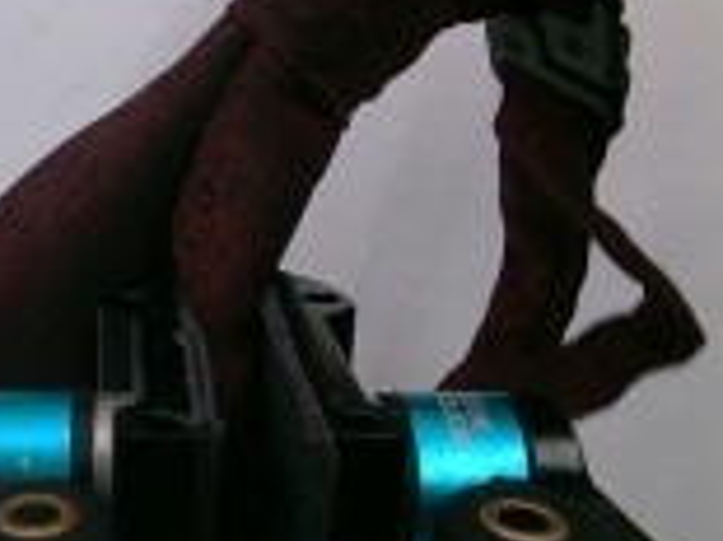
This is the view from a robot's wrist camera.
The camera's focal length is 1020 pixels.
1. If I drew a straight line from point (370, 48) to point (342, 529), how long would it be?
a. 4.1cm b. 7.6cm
a
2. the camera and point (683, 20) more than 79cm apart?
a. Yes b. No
b
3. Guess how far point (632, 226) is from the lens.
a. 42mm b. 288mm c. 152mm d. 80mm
b
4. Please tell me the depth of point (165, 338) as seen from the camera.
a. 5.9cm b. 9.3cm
b
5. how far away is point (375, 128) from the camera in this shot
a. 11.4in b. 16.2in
a
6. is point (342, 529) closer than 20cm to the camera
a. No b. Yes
b
